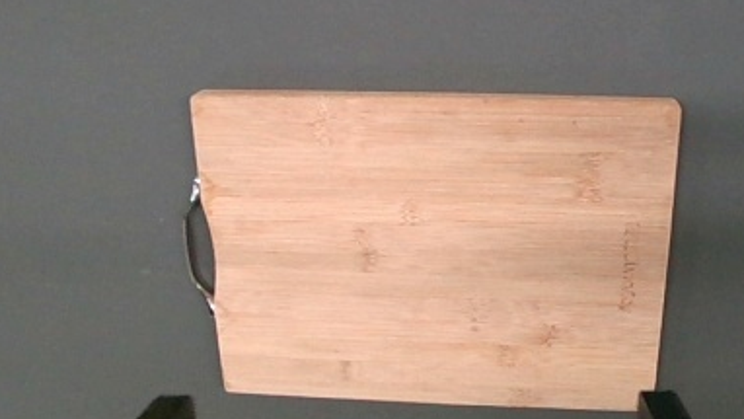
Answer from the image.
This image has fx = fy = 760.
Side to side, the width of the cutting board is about 323 millimetres.
